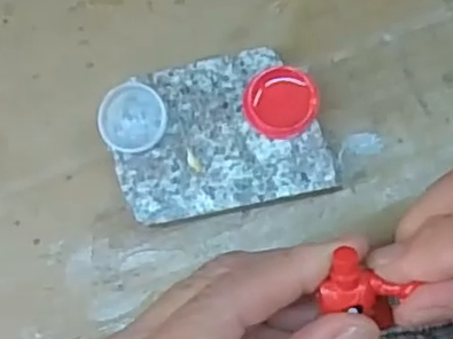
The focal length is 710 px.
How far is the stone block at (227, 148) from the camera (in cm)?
28.8
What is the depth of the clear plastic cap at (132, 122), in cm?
28.3
